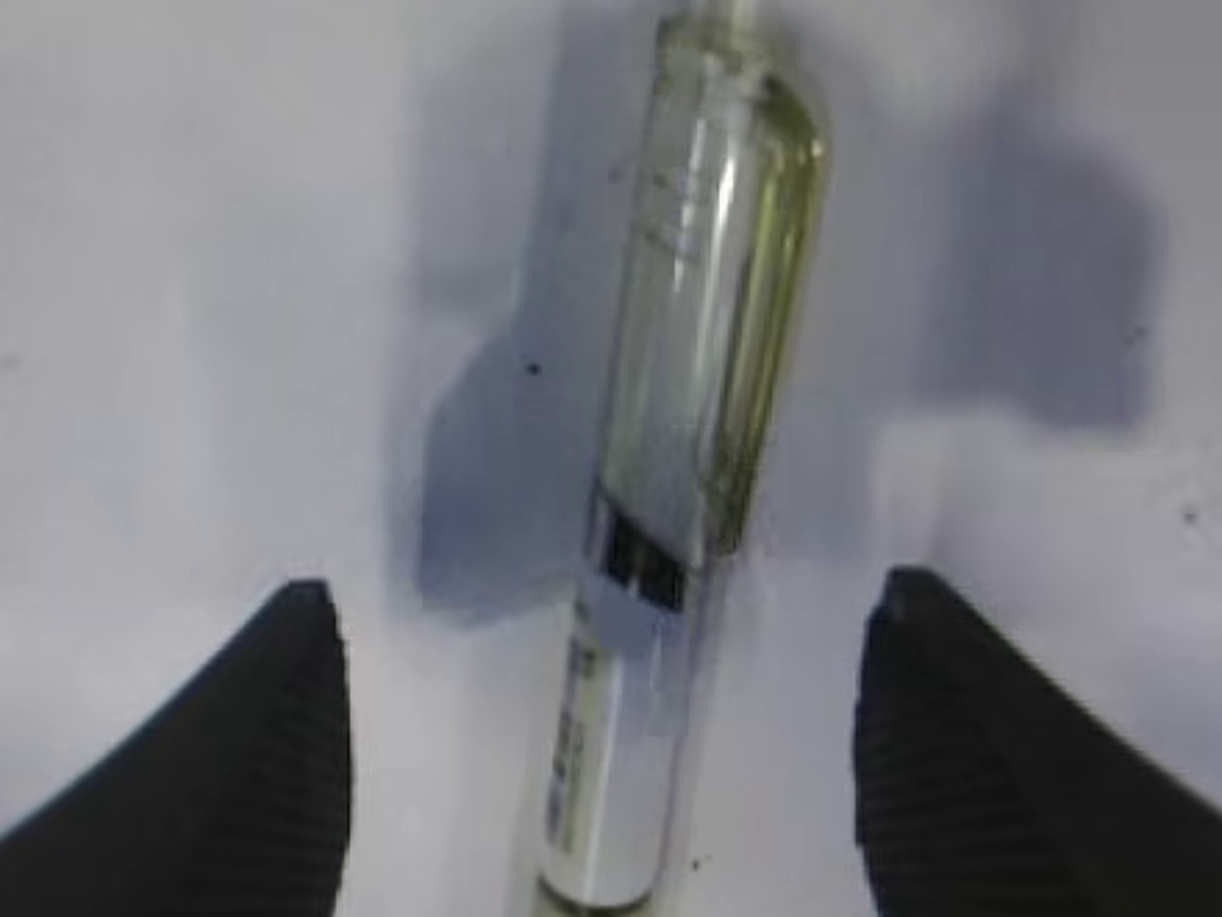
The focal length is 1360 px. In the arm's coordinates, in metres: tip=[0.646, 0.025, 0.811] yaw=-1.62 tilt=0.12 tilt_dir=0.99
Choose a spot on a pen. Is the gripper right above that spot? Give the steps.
Pen: pixel (667, 518)
Where the gripper would land: (596, 587)
Offset right in the image ≈ 0.007 m
Offset up in the image ≈ 0.006 m
Image right, in the arm's axes = (cos(yaw), sin(yaw)) = (cos(-1.62), sin(-1.62)) = (-0.049, -0.999)
Image up, in the arm's axes = (-sin(yaw), cos(yaw)) = (0.999, -0.049)
Move = offset right × image right + offset up × image up = 0.007 × (-0.049, -0.999) + 0.006 × (0.999, -0.049) = (0.006, -0.007) m
New position = tip + move = (0.646, 0.025) + (0.006, -0.007) = (0.652, 0.018) m
Length of the move = √(0.006² + (-0.007)²) = 0.009 m
Lined up (within 0.02 m)? 0.009 < 0.02, so yes
